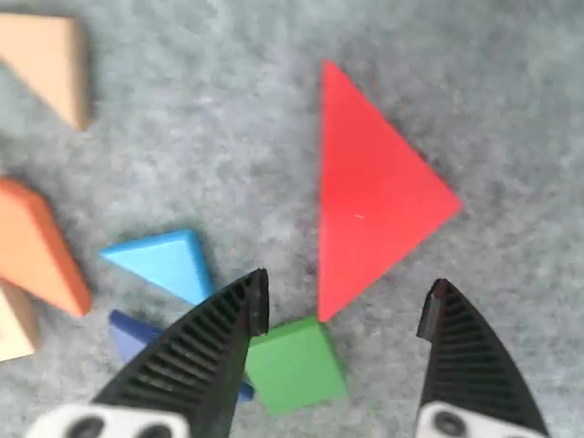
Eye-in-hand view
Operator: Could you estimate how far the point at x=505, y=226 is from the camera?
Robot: The camera is separated from the point at x=505, y=226 by 154 mm.
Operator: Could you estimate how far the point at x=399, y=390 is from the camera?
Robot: The camera is separated from the point at x=399, y=390 by 180 mm.
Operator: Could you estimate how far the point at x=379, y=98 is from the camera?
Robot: The camera is separated from the point at x=379, y=98 by 140 mm.
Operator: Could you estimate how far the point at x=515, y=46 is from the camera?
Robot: The camera is separated from the point at x=515, y=46 by 133 mm.
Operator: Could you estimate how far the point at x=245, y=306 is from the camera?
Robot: The camera is separated from the point at x=245, y=306 by 109 mm.
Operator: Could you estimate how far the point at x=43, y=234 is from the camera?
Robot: The camera is separated from the point at x=43, y=234 by 150 mm.
